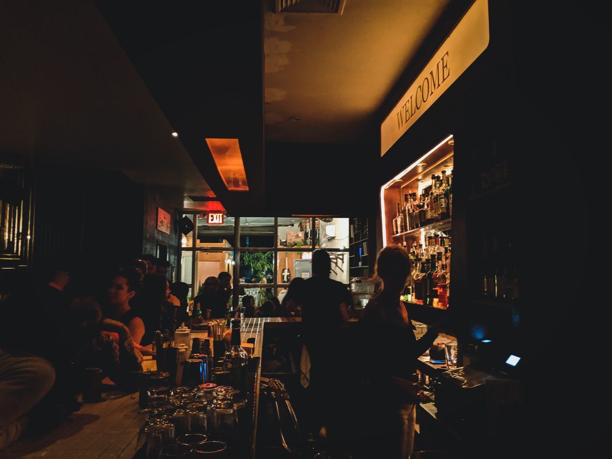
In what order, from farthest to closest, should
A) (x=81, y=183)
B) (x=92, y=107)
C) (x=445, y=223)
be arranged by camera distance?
(x=81, y=183) → (x=92, y=107) → (x=445, y=223)

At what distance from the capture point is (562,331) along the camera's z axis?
6.00ft

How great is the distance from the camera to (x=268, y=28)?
3180 mm

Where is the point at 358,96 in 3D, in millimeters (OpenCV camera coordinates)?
(511, -1298, 4316)

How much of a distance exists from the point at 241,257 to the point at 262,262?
0.52 meters

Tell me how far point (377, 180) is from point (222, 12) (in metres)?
3.75

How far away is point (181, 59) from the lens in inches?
71.0

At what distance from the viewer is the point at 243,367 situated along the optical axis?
1884 mm

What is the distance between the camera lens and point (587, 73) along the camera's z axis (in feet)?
6.21

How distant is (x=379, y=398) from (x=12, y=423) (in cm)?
163

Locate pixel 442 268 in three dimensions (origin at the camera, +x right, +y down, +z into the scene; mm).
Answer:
(1128, 323, 3670)

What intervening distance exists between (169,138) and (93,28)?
2487 mm

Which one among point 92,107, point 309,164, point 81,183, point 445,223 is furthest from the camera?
point 81,183

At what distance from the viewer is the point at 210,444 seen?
1088mm

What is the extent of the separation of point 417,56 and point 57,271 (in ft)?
15.4

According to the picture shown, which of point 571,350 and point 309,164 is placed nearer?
point 571,350

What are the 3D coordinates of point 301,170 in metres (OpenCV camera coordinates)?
(-0.06, -0.79, 6.00)

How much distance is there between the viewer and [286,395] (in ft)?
7.01

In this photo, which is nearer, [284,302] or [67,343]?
[67,343]

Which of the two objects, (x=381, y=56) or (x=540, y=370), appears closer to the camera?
(x=540, y=370)

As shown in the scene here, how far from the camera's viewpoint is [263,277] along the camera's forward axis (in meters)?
10.6

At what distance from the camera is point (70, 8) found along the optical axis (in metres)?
2.69

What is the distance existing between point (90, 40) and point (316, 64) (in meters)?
1.70
